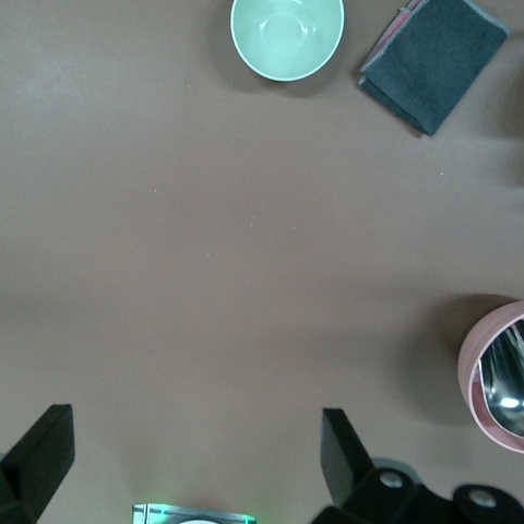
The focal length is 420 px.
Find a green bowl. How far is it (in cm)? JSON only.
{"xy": [285, 38], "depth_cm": 48.2}
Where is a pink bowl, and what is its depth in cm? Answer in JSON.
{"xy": [505, 316], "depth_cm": 49.5}
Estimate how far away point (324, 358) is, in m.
0.583
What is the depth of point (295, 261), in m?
0.553
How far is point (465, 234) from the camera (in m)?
0.537
